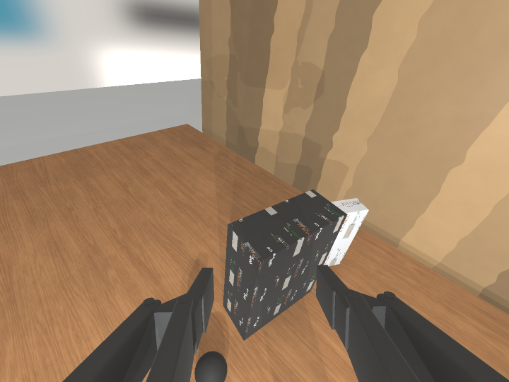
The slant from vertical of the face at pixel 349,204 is 90°.
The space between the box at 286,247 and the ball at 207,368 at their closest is 4 cm.
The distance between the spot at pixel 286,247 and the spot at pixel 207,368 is 18 cm.
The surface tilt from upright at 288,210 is 90°.
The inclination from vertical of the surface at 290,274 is 0°.
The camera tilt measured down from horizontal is 37°.
